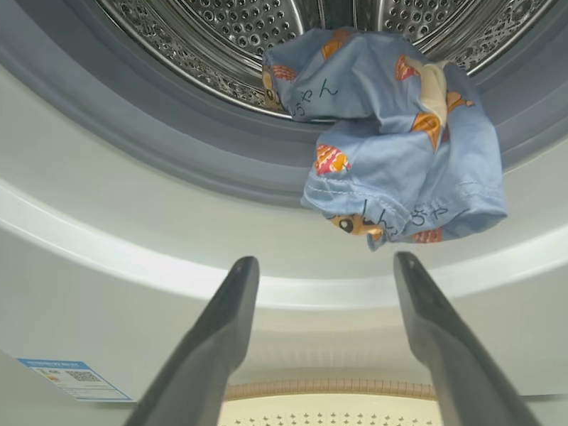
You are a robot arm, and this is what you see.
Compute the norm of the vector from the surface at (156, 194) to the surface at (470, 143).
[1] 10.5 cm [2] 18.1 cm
2
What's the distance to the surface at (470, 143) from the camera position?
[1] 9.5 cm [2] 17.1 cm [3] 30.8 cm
2
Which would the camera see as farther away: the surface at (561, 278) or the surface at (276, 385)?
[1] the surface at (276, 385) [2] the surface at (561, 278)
1
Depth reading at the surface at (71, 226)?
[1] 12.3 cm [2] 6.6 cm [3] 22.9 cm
3
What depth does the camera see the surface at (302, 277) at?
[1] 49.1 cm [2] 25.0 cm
2
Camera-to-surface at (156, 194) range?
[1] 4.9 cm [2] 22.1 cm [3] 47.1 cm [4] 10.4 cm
2
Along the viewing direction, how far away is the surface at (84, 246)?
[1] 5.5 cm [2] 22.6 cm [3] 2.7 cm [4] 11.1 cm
2
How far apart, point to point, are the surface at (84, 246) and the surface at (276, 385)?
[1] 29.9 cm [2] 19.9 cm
2
